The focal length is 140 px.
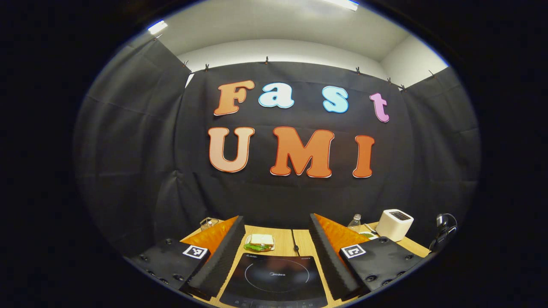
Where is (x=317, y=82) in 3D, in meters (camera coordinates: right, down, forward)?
(0.286, -0.537, 0.737)

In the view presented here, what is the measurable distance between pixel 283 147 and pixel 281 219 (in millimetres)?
457

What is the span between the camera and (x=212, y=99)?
783 mm

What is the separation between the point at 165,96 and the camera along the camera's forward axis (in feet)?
2.030

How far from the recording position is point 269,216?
0.705m

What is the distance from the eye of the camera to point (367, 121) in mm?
668

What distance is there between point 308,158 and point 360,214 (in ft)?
1.686

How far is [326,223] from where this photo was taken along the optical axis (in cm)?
11.6

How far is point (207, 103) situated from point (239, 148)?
44.1 centimetres

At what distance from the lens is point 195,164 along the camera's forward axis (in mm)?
768

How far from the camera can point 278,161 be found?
2.318 ft

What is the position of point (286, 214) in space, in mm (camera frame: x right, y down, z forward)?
(70, 372, 696)

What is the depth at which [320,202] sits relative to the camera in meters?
0.675

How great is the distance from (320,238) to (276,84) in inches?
35.23

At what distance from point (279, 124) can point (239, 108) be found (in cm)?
27.2

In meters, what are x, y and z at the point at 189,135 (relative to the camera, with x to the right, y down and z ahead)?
(-0.551, -0.152, 0.770)

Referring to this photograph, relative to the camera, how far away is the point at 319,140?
687 millimetres

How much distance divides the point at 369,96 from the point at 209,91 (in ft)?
3.691
